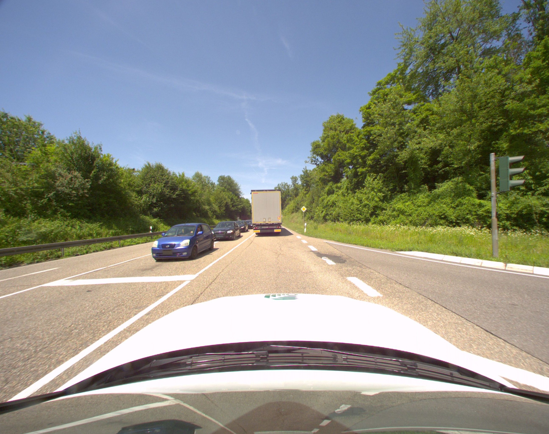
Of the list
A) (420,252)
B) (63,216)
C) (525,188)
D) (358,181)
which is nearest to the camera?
(420,252)

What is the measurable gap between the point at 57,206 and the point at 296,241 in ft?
57.4

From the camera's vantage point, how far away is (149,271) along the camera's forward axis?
656 centimetres

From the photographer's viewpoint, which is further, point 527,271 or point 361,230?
point 361,230

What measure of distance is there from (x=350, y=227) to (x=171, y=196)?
22549mm

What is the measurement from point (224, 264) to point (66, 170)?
1725 cm

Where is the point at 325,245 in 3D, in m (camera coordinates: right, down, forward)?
(2.65, 1.65, 11.67)

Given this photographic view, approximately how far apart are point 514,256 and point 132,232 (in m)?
24.9

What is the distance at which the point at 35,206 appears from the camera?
13400 millimetres

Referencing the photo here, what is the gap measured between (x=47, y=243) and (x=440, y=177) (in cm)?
3276

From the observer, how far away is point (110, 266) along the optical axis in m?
7.62

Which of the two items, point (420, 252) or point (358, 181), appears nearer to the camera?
point (420, 252)

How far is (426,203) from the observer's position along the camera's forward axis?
17.6m

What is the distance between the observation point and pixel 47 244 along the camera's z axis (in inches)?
457

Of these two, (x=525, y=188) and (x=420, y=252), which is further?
(x=525, y=188)

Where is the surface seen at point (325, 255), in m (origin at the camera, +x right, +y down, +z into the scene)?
(2.00, 1.65, 8.64)

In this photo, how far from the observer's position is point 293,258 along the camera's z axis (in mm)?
8076

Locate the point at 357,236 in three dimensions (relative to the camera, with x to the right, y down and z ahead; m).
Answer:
(6.05, 1.57, 15.67)

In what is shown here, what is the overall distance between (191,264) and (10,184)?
15.6 metres

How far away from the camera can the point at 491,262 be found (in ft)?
21.3

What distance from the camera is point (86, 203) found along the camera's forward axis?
16112 mm

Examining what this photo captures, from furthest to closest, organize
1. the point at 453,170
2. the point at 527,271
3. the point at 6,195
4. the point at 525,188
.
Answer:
1. the point at 453,170
2. the point at 525,188
3. the point at 6,195
4. the point at 527,271

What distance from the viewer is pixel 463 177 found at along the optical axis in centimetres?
1710
